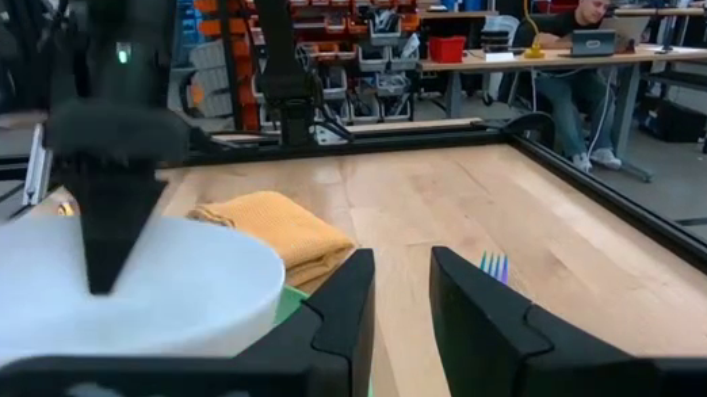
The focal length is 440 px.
### Give the 3D distance separating the spot at pixel (x=583, y=86) and the spot at pixel (x=573, y=239).
A: 159.5 cm
B: 89.7 cm
C: 50.5 cm
D: 283.4 cm
D

### How much further away from here is the spot at pixel (x=29, y=182) than the spot at pixel (x=569, y=350)?
A: 31.1 cm
B: 95.9 cm
C: 54.7 cm
C

### In this picture, how far from the camera is the spot at pixel (x=573, y=239)?
A: 27.2 cm
B: 45.0 cm
B

